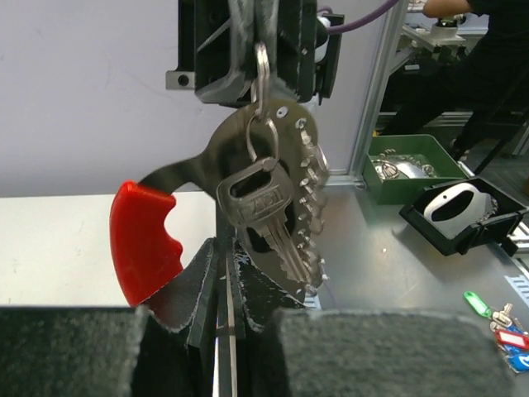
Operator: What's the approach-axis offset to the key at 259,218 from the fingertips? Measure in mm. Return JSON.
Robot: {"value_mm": 19}
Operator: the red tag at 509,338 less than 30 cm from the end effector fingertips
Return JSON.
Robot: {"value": true}
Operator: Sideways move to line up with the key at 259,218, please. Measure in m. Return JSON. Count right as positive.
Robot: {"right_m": 0.016}
